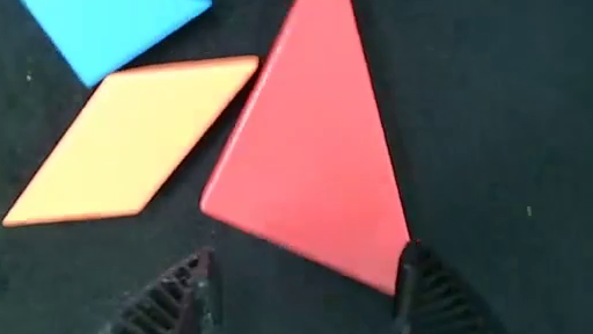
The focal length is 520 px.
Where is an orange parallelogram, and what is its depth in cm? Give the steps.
Location: (136, 138)
Opposite edges: (86, 104), (170, 174)
Size in pixels = √((170 - 86)² + (174 - 104)²) = 109 px
Actual size ≈ 2.7 cm
Depth = focal length × actual size / size in pixels = 520 × 2.7 / 109 = 12.9 cm
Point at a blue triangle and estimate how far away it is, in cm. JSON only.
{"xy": [94, 4], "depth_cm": 11.8}
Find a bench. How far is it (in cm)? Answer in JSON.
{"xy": [544, 64], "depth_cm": 13.3}
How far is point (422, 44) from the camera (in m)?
0.13
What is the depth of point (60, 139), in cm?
13.8
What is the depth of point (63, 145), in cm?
13.4
